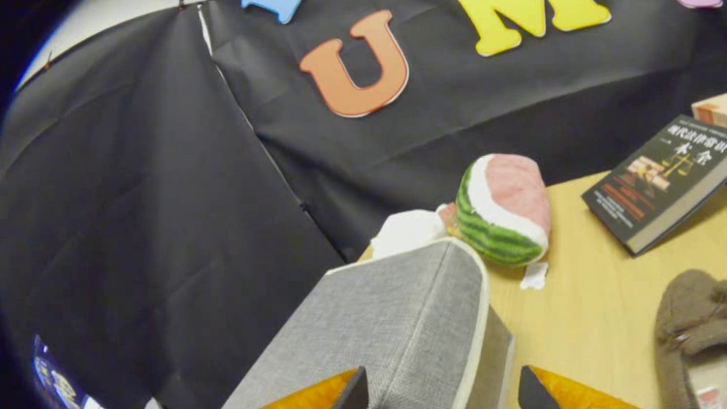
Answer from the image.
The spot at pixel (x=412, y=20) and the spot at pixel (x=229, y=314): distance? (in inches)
43.6
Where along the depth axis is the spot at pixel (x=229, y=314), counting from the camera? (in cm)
88.9
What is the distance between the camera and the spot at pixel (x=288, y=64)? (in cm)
94.2
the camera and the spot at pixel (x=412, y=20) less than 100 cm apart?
yep
